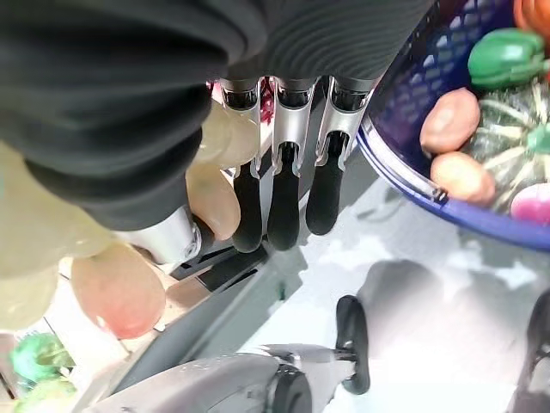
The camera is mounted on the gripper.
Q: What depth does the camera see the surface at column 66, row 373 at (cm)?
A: roughly 58.2 cm
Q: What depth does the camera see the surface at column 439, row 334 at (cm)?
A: roughly 56.9 cm
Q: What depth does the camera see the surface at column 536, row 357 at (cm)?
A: roughly 46.1 cm
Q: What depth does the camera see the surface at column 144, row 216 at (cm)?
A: roughly 6.9 cm
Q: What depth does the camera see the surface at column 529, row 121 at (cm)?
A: roughly 37.9 cm
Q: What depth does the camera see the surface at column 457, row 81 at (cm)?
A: roughly 41.6 cm
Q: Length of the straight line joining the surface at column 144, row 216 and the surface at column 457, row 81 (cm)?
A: roughly 52.5 cm
